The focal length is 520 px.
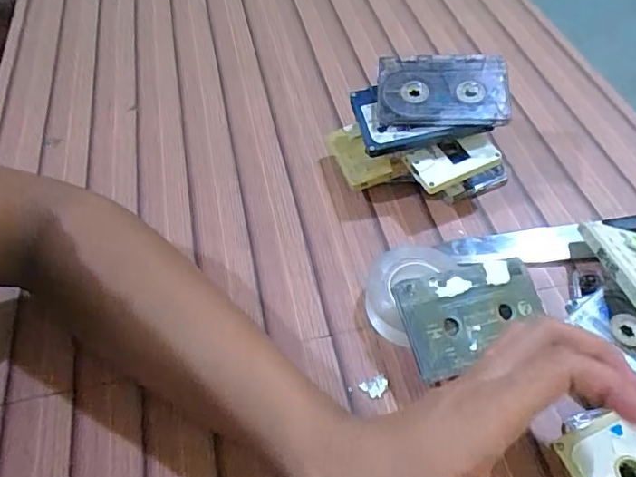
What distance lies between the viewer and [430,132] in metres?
0.401

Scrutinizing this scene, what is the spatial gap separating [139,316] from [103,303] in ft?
0.094

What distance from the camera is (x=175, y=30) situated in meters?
0.597

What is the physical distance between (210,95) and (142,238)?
238 millimetres

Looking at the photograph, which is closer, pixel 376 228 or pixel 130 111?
pixel 376 228

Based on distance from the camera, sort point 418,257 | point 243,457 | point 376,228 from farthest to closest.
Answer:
point 376,228 > point 418,257 > point 243,457

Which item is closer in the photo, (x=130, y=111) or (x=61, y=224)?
(x=61, y=224)

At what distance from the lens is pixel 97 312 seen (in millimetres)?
317

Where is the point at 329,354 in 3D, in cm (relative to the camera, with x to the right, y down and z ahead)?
(0.8, 7.8, 35.0)

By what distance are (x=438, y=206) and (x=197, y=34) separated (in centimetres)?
36.3

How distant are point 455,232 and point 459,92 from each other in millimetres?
108

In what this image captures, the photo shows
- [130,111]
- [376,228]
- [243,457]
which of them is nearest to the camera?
[243,457]

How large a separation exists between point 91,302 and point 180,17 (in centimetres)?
42.2

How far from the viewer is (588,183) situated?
0.447 meters

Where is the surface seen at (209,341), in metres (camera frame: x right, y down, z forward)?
(-0.061, 0.058, 0.296)

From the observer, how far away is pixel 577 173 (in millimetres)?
452

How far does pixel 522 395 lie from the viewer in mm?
233

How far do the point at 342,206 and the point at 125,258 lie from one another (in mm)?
180

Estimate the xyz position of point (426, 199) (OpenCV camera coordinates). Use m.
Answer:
(0.088, -0.032, 0.425)

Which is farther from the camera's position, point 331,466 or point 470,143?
point 470,143

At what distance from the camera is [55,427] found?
0.325 meters

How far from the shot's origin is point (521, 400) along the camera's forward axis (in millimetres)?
232

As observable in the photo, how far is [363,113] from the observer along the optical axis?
1.346 ft
